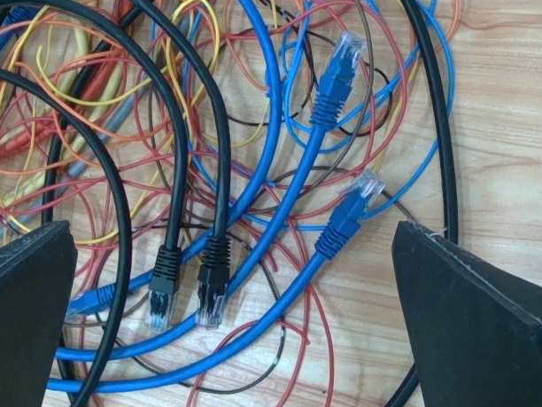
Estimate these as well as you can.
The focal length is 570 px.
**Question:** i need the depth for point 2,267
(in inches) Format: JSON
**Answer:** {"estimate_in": 4.2}

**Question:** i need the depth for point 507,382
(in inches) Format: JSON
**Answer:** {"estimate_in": 3.5}

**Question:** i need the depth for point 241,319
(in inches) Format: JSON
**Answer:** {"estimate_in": 11.2}

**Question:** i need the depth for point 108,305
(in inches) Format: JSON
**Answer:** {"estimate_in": 11.6}

